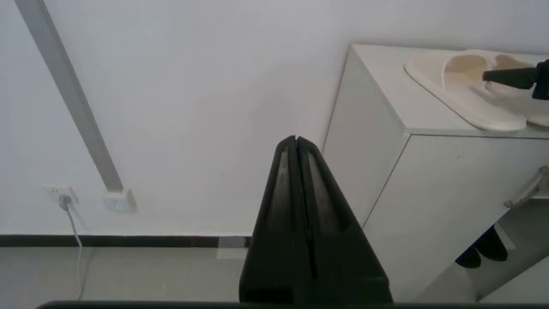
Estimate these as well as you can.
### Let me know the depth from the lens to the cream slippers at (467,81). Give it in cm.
It's 45.1 centimetres away.

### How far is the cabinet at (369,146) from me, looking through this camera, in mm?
499 millimetres or so.

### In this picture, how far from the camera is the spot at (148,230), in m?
0.998 metres from the camera.

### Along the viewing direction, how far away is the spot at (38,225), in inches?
Roughly 37.0 inches from the viewpoint.

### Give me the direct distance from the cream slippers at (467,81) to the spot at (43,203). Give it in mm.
They're about 1157 millimetres apart.

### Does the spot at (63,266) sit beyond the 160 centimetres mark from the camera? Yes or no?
No.

